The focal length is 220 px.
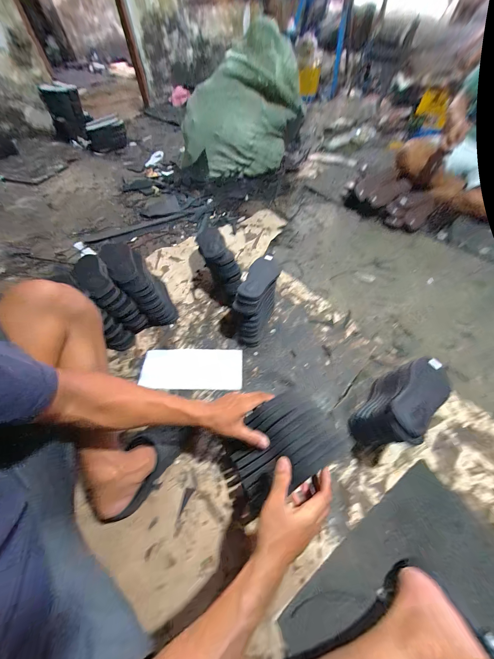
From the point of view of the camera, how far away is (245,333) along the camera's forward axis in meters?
0.680

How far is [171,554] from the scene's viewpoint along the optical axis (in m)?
0.437

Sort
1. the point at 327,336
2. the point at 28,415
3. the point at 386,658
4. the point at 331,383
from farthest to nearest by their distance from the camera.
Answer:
the point at 327,336 → the point at 331,383 → the point at 386,658 → the point at 28,415

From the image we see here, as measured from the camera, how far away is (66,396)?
1.013 feet

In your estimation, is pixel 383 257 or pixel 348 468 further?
pixel 383 257

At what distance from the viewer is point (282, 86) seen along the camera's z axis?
1038 millimetres

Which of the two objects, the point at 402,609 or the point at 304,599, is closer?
the point at 402,609

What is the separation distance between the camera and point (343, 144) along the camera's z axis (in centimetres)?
148.0

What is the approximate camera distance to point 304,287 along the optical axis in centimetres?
83.6

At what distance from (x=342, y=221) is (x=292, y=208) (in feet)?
0.837

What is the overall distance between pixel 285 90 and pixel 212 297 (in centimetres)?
113.1

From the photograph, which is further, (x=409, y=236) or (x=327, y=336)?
(x=409, y=236)

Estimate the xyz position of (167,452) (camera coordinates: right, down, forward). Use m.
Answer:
(-0.177, 0.273, 0.491)

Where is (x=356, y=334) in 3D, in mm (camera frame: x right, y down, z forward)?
(365, 18, 732)

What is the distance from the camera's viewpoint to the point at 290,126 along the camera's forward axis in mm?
1091

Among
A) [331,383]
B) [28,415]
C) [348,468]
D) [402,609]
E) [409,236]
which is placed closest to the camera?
[28,415]

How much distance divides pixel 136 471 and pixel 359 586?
18.69 inches

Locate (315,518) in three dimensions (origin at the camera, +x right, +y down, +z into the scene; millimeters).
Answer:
(102, 279, 327)

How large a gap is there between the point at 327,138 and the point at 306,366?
1.611 metres

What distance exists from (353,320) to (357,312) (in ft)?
0.150

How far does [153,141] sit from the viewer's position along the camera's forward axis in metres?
1.865

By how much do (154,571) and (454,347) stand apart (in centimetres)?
97.6

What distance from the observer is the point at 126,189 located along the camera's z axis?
4.301ft
